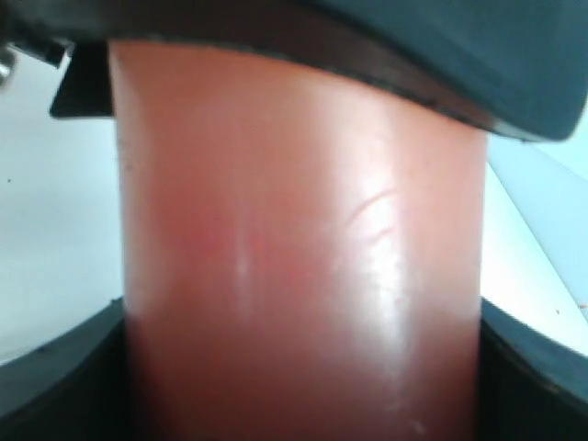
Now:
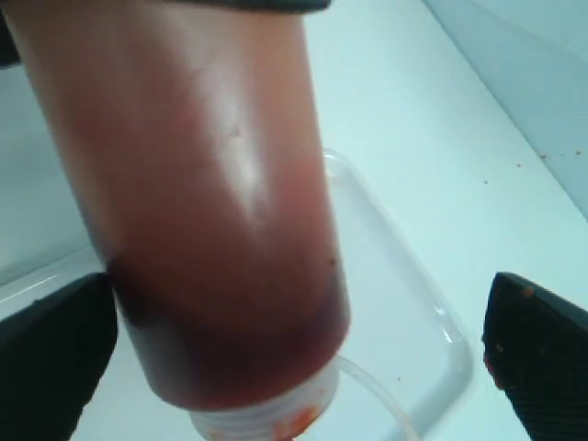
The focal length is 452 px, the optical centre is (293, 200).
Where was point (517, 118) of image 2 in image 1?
[561, 262]
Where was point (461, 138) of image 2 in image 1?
[505, 272]
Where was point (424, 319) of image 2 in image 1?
out of view
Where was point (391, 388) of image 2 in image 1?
out of view
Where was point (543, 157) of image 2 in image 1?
[586, 309]
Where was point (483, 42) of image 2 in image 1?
[533, 178]
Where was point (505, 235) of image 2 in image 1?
hidden
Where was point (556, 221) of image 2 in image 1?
out of view
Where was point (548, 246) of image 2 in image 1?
out of view
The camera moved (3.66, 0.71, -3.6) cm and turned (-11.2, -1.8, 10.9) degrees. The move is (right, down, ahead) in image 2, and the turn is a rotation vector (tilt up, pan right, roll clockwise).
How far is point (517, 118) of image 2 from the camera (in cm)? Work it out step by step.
Match in image 1: (561, 262)
Lens distortion: small
Without the rotation = (561, 262) rotated by (11.2, 1.8, -10.9) degrees = (580, 120)
Shift in x = 580 − 517 = 63 px
Pixels from centre = 580 − 293 = 287 px
Depth = (focal length × move right − pixels from centre × move ahead) ÷ shift = (452 × 3.66 − 287 × (-3.6)) ÷ 63 = (1654.32 − (-1033.2)) ÷ 63 = 2687.52 ÷ 63 = 42.7 cm
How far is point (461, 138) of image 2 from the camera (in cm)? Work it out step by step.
Match in image 1: (505, 272)
Lens distortion: small
Without the rotation = (505, 272) rotated by (11.2, 1.8, -10.9) degrees = (523, 141)
Shift in x = 523 − 461 = 62 px
Pixels from centre = 523 − 293 = 230 px
Depth = (focal length × move right − pixels from centre × move ahead) ÷ shift = (452 × 3.66 − 230 × (-3.6)) ÷ 62 = (1654.32 − (-828)) ÷ 62 = 2482.32 ÷ 62 = 40.0 cm
